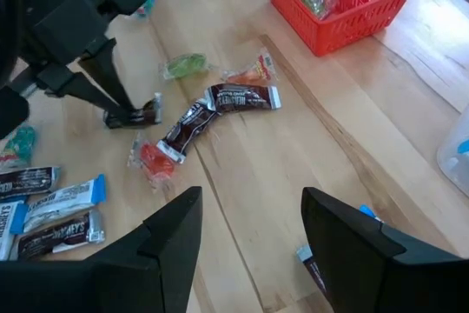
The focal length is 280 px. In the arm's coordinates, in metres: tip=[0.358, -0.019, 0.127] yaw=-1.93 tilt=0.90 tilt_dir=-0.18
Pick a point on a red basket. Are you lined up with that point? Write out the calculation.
Red basket: pixel (351, 25)
Going straight down, the gripper lands at: (283, 260)
Gap right in the picture ≈ 0.085 m
Gap up in the picture ≈ 0.207 m
Picture right, in the arm's axes = (cos(yaw), sin(yaw)) = (cos(-1.93), sin(-1.93)) = (-0.352, -0.936)
Picture up, in the arm's axes = (-sin(yaw), cos(yaw)) = (0.936, -0.352)
Move = gap right × picture right + gap up × picture up = 0.085 × (-0.352, -0.936) + 0.207 × (0.936, -0.352) = (0.164, -0.152) m
Target = tip + move = (0.358, -0.019) + (0.164, -0.152) = (0.522, -0.171) m
Distance to move = √(0.164² + (-0.152)²) = 0.224 m
Lined up (within 0.02 m)? 0.224 ≥ 0.02, so no
